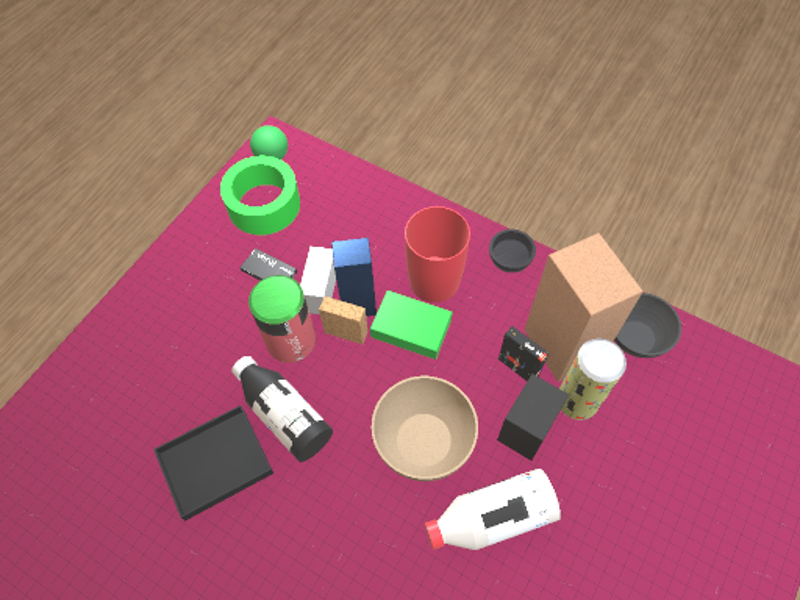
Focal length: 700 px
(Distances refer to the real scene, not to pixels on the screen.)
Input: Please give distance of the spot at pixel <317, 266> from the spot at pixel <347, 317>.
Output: 9.7 centimeters.
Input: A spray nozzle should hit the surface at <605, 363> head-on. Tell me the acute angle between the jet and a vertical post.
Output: 0 degrees.
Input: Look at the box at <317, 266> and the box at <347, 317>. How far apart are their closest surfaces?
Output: 0.8 centimeters.
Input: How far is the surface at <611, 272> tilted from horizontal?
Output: 0 degrees.
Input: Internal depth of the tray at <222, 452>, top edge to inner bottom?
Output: 1.7 centimeters.
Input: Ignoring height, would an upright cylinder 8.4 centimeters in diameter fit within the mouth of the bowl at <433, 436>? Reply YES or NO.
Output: YES.
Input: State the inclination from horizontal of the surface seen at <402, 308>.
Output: 0 degrees.
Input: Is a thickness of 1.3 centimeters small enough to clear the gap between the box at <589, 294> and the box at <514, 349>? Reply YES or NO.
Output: YES.
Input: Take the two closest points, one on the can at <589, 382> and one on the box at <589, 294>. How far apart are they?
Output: 0.6 centimeters.
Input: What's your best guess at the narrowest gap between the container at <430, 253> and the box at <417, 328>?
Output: 1.3 centimeters.
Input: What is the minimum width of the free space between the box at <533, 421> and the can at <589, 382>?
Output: 1.0 centimeters.
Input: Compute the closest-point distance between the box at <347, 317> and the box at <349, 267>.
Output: 0.7 centimeters.
